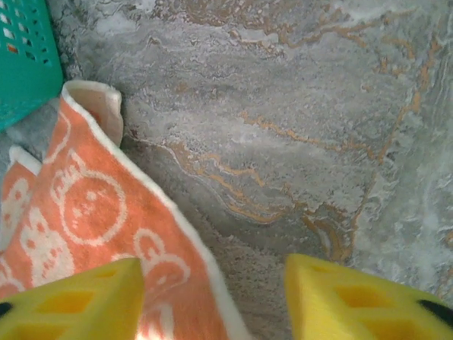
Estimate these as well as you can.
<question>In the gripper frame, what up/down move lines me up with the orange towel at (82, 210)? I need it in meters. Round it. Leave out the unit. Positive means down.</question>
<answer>+0.04</answer>
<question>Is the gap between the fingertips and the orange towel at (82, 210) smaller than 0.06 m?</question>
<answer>Nope.</answer>
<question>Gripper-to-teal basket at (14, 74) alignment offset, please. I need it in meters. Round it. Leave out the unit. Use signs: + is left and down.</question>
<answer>(+0.13, -0.04)</answer>
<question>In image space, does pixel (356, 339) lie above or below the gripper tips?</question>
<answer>Below.</answer>
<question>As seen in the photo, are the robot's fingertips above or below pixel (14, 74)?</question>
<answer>Below.</answer>
